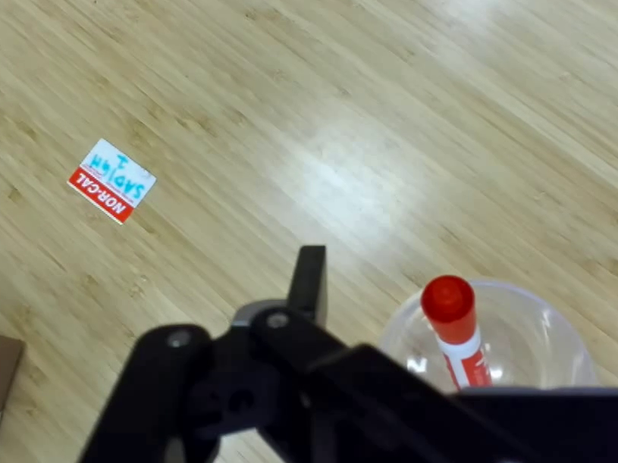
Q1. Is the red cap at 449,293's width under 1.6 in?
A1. yes

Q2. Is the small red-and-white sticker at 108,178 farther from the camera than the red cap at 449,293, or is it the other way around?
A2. the small red-and-white sticker

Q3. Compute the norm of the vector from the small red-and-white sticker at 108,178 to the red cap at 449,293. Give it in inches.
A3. ~10.8 in

